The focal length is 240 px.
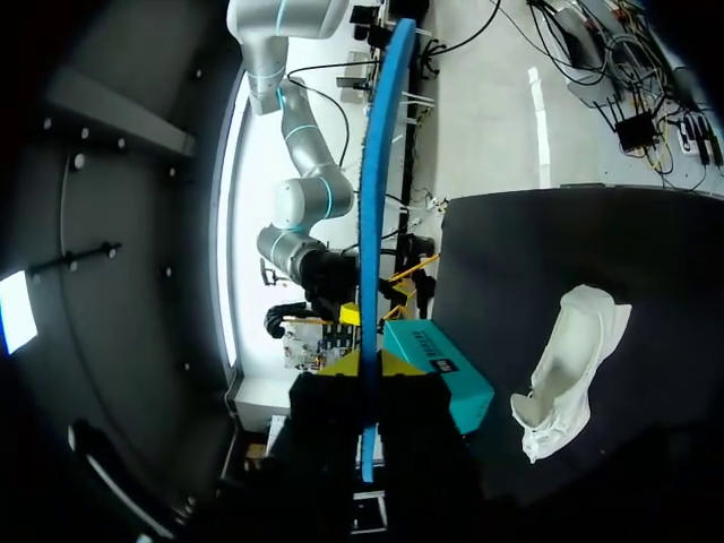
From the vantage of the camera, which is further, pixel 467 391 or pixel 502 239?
pixel 502 239

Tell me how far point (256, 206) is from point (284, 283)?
121.1 cm

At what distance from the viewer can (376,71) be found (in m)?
2.331

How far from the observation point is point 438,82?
2.201m

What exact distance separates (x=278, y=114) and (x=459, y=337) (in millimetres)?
3386

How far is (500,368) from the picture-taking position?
0.413 metres

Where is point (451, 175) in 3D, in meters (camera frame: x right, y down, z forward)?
(0.787, -0.849, 2.099)

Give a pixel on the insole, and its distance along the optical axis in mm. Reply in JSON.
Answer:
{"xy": [371, 216], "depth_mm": 80}

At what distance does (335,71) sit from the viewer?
2.698m

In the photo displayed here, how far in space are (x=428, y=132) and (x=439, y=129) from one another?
1.061 feet

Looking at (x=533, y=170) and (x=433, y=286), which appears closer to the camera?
(x=533, y=170)

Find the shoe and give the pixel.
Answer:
(566, 367)

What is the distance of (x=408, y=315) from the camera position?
9.564ft

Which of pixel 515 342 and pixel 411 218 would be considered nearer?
pixel 515 342

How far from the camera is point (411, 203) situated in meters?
3.208

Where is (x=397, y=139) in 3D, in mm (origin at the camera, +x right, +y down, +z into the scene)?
(397, -1806, 3125)

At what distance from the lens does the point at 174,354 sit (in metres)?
2.371

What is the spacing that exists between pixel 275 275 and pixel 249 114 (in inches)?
91.99

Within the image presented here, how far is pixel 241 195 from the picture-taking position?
2.792 m
